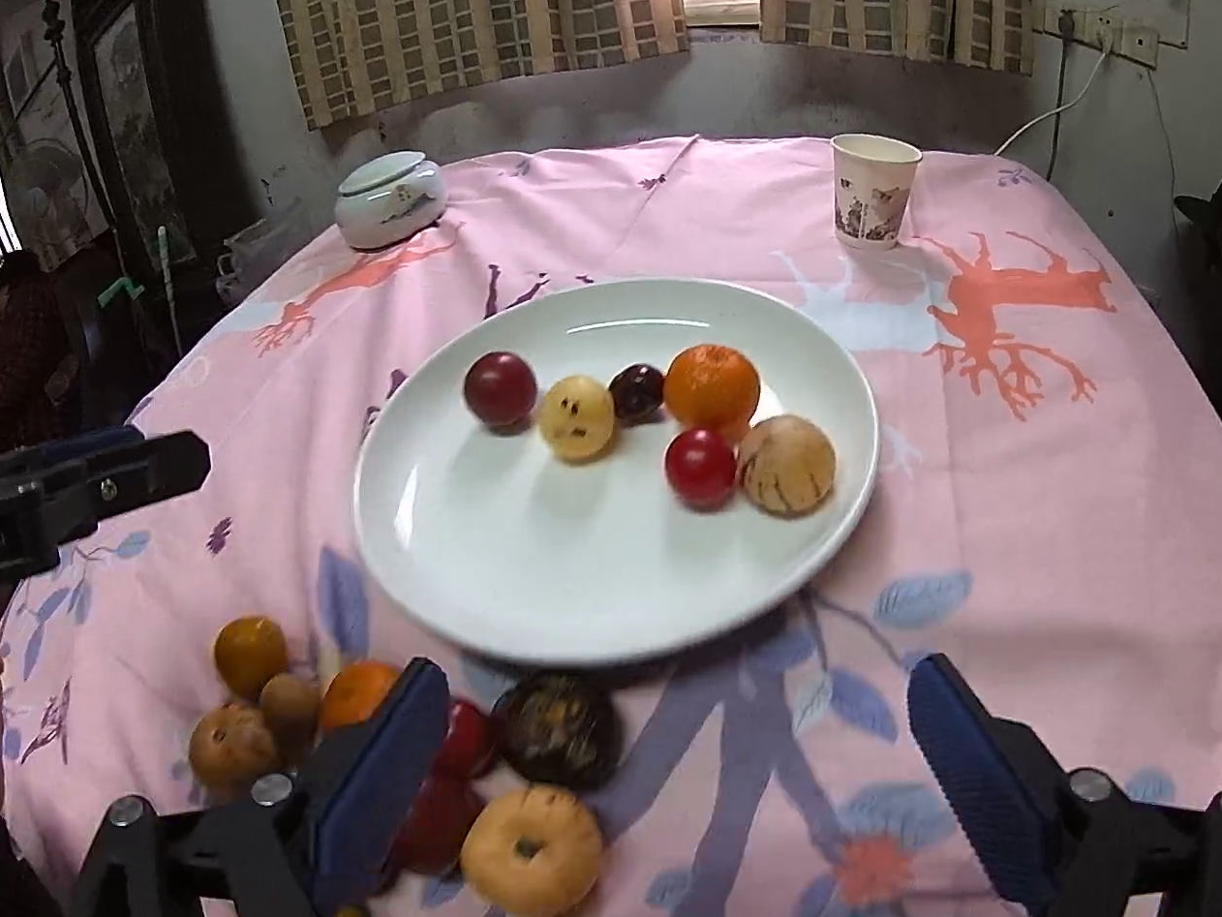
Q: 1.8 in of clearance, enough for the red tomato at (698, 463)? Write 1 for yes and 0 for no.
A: 1
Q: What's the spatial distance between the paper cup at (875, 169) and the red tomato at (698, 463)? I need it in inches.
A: 11.4 in
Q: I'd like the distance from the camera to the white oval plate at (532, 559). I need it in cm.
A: 25.9 cm
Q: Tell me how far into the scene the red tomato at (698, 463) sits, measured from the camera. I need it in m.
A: 0.256 m
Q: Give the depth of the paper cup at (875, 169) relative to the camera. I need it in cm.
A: 37.3 cm
